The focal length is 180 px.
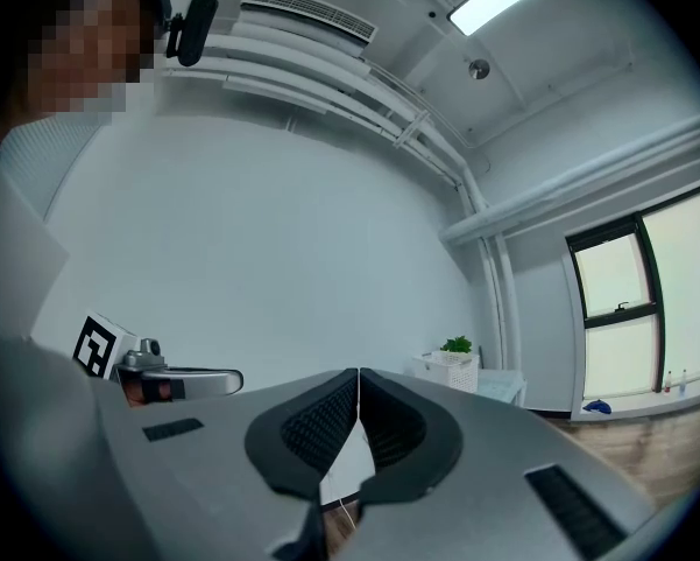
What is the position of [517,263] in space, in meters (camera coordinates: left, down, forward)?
(-1.703, -0.174, 1.365)

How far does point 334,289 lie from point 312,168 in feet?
2.94

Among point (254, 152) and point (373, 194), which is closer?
point (254, 152)

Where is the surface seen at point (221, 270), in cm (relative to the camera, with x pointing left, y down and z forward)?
(63.9, -5.0, 77.9)

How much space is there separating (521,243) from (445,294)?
3.299 ft

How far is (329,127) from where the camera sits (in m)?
1.34

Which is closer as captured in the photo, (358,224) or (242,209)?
(242,209)

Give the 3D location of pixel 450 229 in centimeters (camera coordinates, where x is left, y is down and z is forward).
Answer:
(-101.3, -52.1, 159.7)

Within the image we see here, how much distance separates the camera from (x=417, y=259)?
1450 millimetres

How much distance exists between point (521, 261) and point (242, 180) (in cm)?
245.4

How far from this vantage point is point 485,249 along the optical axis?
5.072 ft

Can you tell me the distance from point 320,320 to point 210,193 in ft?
3.17

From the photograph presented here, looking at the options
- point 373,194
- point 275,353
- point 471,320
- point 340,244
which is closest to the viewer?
point 275,353

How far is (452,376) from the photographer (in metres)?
0.74

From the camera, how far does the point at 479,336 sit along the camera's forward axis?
66.35 inches

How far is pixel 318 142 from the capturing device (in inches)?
48.65

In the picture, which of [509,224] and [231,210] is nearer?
[231,210]

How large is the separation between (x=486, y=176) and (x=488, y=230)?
72.0cm

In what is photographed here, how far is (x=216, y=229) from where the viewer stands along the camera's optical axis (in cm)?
79.5

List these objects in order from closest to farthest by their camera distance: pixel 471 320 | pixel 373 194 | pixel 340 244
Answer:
pixel 340 244
pixel 373 194
pixel 471 320

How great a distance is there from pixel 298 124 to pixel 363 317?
165.7 cm

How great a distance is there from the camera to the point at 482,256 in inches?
61.62

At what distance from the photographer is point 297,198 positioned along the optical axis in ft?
3.43
